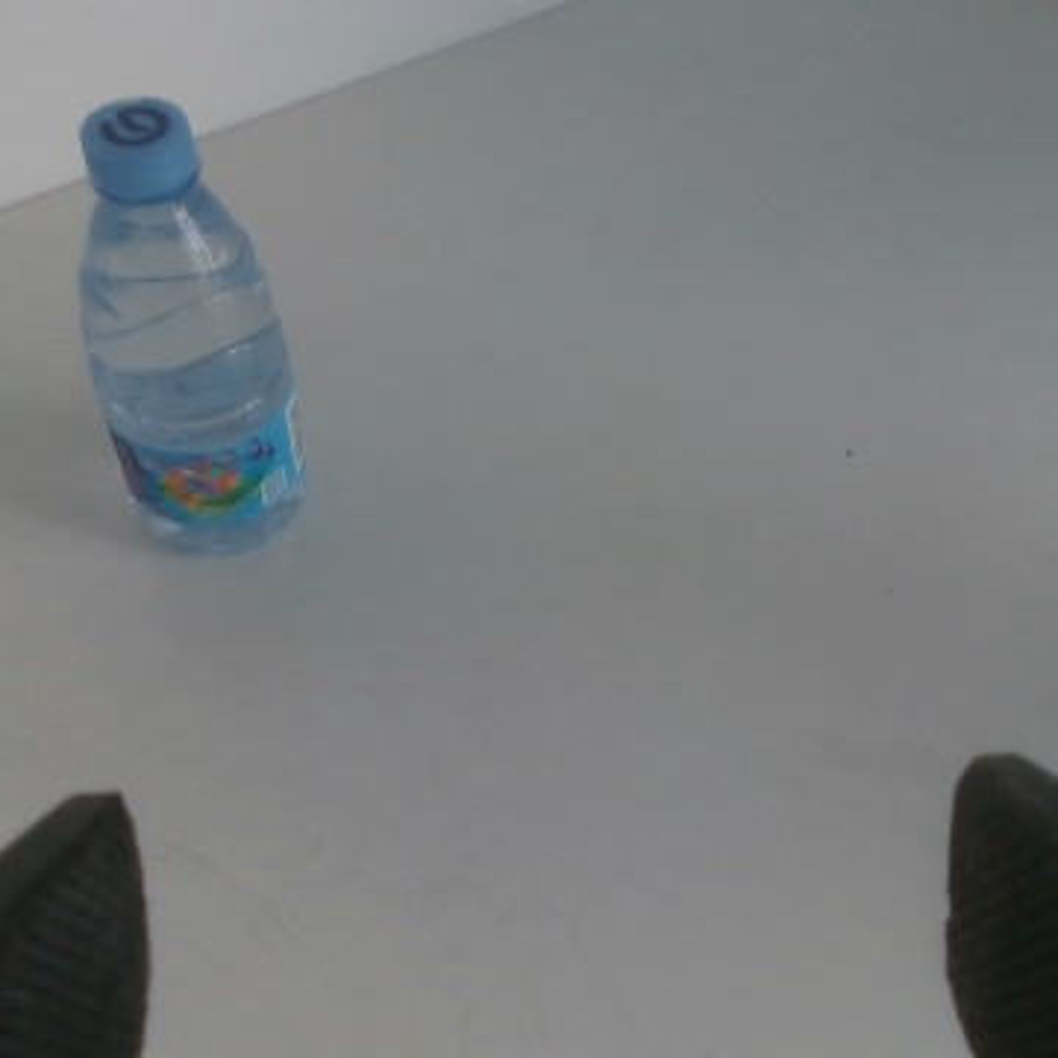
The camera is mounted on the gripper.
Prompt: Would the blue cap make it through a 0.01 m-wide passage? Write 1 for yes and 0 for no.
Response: 0

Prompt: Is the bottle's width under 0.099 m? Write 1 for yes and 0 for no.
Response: 1

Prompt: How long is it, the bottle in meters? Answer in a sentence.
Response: In the real world, the longest dimension of the bottle is about 0.159 m.

